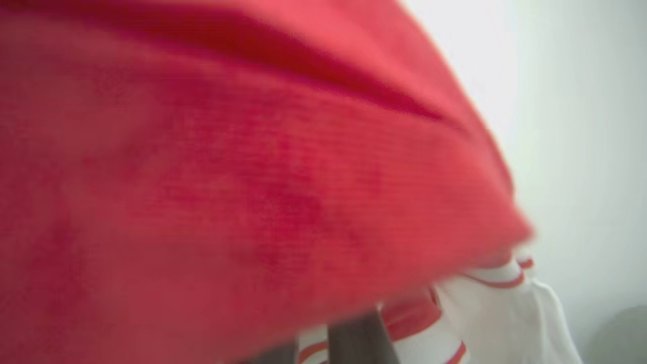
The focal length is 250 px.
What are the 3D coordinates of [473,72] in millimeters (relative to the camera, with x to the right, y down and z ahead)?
(259, -223, 419)

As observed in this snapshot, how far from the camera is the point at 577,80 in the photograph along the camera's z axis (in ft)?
1.157

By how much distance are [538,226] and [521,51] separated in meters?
0.302

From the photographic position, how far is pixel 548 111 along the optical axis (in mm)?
386

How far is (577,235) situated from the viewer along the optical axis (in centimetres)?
41.0

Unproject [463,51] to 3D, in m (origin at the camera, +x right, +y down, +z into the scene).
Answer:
(0.238, -0.254, 0.412)

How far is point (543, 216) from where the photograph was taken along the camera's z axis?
43.1 centimetres

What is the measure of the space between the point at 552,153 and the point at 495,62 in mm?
180

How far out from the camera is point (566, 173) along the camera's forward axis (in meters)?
0.396

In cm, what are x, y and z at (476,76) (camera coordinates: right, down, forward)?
(26.5, -21.6, 41.9)

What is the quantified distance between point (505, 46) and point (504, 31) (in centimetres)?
2.3

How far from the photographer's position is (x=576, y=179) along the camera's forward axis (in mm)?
390

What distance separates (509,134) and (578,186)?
13.9 centimetres

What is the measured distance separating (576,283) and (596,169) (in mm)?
211

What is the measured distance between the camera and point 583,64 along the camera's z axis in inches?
13.54

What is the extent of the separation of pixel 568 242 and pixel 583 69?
0.286 meters

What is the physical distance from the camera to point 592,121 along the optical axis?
1.176ft

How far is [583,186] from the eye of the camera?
0.388 m
